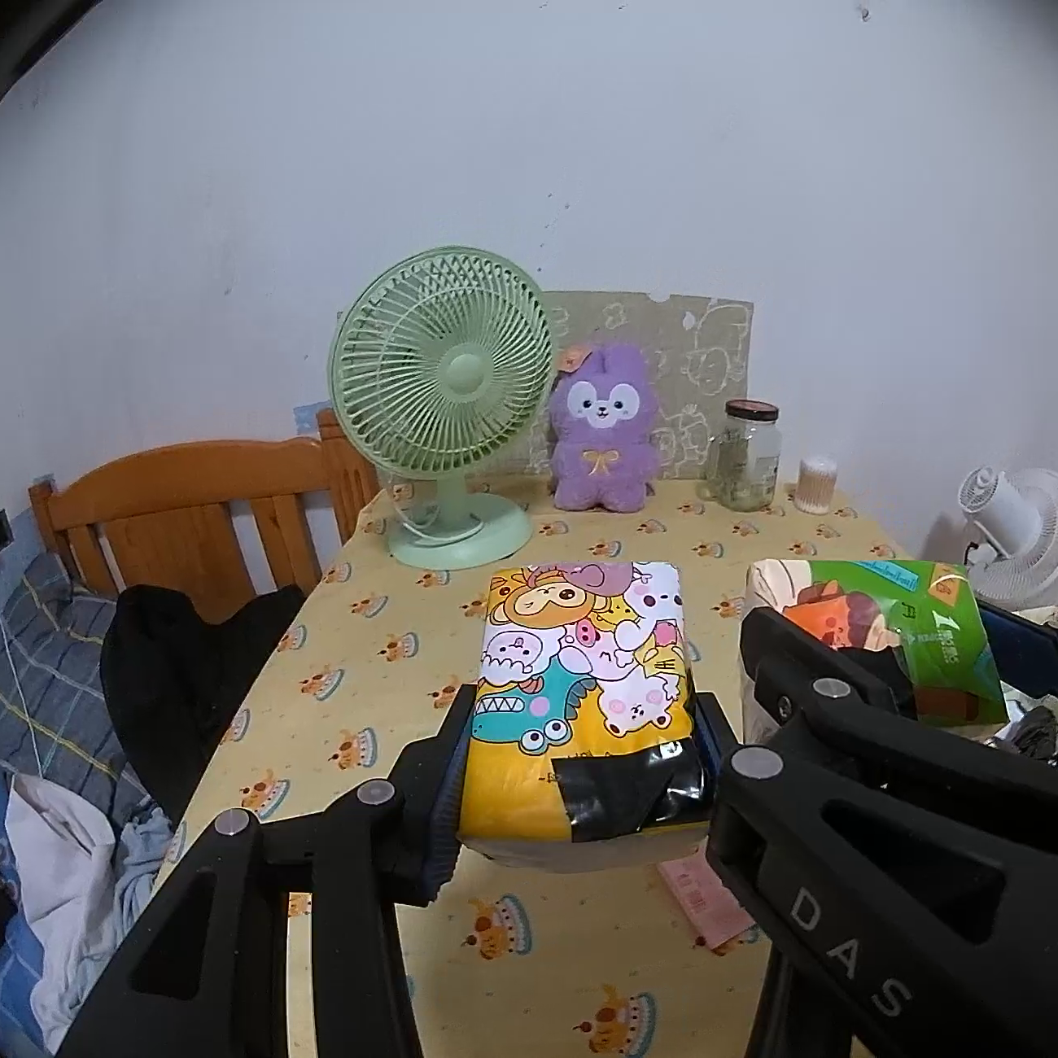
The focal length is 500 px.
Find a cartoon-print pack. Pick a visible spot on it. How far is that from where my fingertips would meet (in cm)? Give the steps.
Where the fingertips would meet: pixel (582, 699), depth: about 13.1 cm
Cartoon-print pack: pixel (584, 644), depth: about 11.4 cm
Forward = object depth - fingertip depth = 11.4 - 13.1 = -1.7 cm
Right of the fingertips: about 0.0 cm
Down from the fingertips: about -1.7 cm
Distance = sqrt(forward^2 + right^2 + down^2) = sqrt((-1.7)^2 + 0.0^2 + (-1.7)^2) = 2.4 cm
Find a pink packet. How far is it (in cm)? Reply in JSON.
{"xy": [701, 894], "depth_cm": 21.8}
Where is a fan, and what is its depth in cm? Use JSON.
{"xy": [439, 358], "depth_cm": 38.0}
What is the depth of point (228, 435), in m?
0.648
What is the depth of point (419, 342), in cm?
36.9
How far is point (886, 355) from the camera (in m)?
0.649
